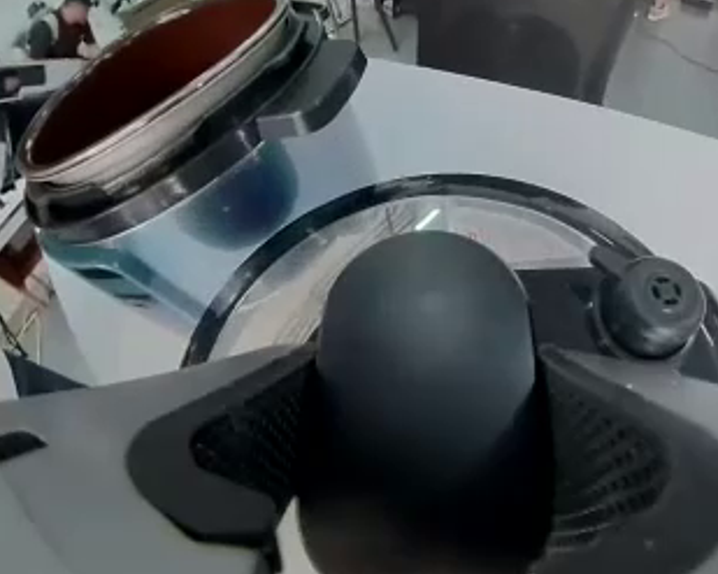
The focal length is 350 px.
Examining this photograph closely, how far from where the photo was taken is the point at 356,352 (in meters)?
0.089

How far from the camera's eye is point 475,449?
8.6 cm

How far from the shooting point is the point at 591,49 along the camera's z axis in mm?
415

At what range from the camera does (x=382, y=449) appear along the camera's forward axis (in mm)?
92

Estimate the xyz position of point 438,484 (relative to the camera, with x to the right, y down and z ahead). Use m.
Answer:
(0.018, 0.053, 0.091)

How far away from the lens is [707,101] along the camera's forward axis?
1.108 m

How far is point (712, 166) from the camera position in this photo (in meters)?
0.238

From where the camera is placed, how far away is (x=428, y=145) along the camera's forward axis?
1.217 ft

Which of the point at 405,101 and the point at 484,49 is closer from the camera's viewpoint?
the point at 405,101

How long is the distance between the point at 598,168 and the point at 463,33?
488mm

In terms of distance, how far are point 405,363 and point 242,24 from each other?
0.286 metres

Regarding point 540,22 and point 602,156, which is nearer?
point 602,156

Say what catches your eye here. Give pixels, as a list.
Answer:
- steam valve (651, 307)

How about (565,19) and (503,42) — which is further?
(503,42)

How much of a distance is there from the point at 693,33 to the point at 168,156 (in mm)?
2979

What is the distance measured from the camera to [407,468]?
92 millimetres

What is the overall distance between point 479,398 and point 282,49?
8.05 inches

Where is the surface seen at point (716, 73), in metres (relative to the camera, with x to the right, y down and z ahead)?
(2.070, -1.096, 1.123)
